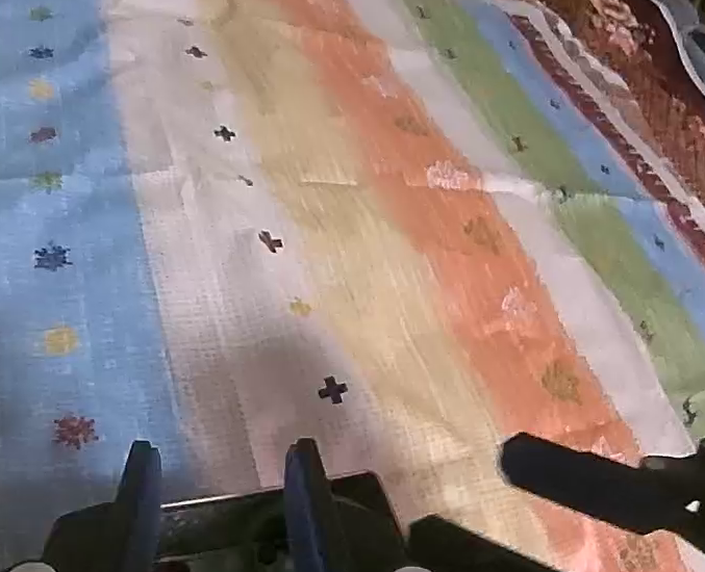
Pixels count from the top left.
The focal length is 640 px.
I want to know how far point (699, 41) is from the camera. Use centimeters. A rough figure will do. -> 109 cm
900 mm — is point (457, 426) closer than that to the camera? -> Yes
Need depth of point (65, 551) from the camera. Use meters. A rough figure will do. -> 0.08 m
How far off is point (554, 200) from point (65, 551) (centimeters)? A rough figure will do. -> 59 cm
